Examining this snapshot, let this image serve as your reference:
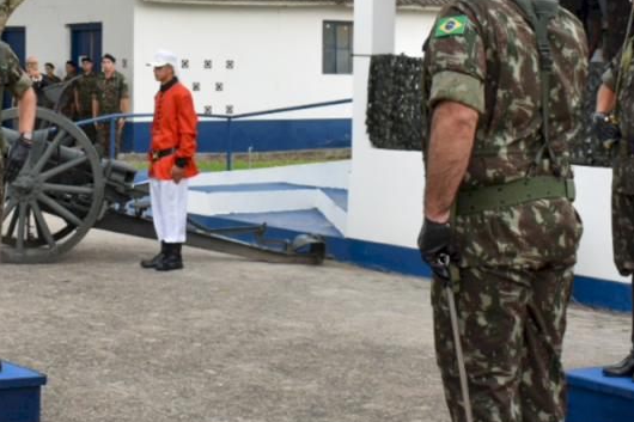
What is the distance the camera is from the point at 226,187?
16.1 m

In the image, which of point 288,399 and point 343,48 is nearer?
point 288,399

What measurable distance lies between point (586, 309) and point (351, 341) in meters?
2.57

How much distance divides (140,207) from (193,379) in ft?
15.5

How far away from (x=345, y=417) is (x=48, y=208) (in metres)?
5.68

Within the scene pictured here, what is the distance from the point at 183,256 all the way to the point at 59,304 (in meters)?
3.07

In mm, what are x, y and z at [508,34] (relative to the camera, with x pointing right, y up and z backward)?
(507, 468, -3909)

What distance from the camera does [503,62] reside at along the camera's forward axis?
3.91 metres

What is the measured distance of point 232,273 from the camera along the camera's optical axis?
11.9 m

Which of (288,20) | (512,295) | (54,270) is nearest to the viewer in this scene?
(512,295)

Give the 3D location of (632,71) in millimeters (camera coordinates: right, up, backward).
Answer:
(1479, 658, -6975)

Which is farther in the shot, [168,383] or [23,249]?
[23,249]

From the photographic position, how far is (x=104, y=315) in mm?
9666

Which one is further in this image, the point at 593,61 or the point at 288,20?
the point at 288,20

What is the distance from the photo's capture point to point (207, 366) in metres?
8.02

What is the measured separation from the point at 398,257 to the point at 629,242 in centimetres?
564

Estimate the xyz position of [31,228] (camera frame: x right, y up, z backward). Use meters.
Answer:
(-2.39, -0.15, -12.23)

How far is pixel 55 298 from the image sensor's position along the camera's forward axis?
1029 centimetres

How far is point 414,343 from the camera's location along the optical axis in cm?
895

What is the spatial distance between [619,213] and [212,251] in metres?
6.71

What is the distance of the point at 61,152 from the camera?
1198 cm

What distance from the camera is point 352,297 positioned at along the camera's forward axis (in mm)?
10876

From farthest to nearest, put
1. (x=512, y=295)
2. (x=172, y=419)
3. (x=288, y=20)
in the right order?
(x=288, y=20)
(x=172, y=419)
(x=512, y=295)
